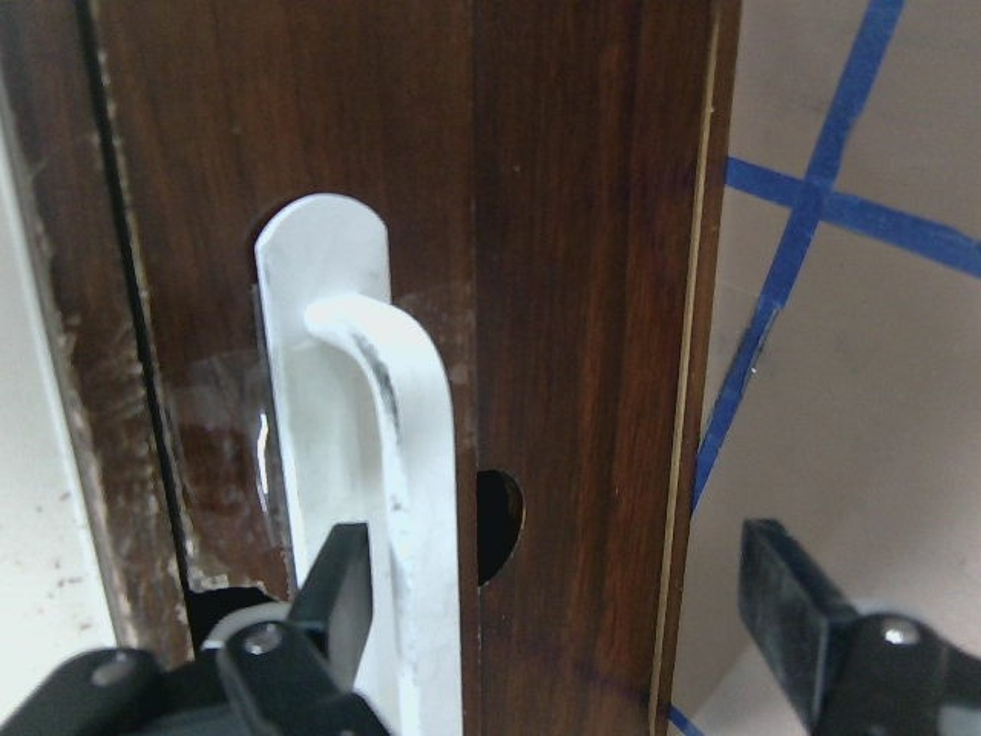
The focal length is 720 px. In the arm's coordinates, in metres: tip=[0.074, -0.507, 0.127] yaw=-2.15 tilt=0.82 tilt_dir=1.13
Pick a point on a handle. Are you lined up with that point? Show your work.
Handle: at (383, 462)
Spot straight below the gripper: (820, 399)
Offset right in the image ~ -0.009 m
Offset up in the image ~ 0.027 m, after correcting for the viewing angle (in raw pixels, the point is below the landing spot)
Image right, in the arm's axes = (cos(yaw), sin(yaw)) = (cos(-2.15), sin(-2.15)) = (-0.547, -0.837)
Image up, in the arm's axes = (-sin(yaw), cos(yaw)) = (0.837, -0.547)
Move = offset right * image right + offset up * image up = -0.009 * (-0.547, -0.837) + 0.027 * (0.837, -0.547) = (0.028, -0.007) m
Target = tip + move = (0.074, -0.507) + (0.028, -0.007) = (0.102, -0.514) m
Length of the move = sqrt(0.028**2 + (-0.007)**2) = 0.029 m
Lined up (within 0.02 m)? 0.029 >= 0.02, so no
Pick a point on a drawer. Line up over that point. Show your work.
Drawer: at (584, 308)
Spot straight below the gripper: (820, 399)
Offset right in the image ~ -0.043 m
Offset up in the image ~ 0.035 m
Image right, in the arm's axes = (cos(yaw), sin(yaw)) = (cos(-2.15), sin(-2.15)) = (-0.547, -0.837)
Image up, in the arm's axes = (-sin(yaw), cos(yaw)) = (0.837, -0.547)
Move = offset right * image right + offset up * image up = -0.043 * (-0.547, -0.837) + 0.035 * (0.837, -0.547) = (0.053, 0.017) m
Target = tip + move = (0.074, -0.507) + (0.053, 0.017) = (0.127, -0.490) m
Length of the move = sqrt(0.053**2 + 0.017**2) = 0.056 m
Lined up before the move (within 0.02 m)? 0.056 >= 0.02, so no
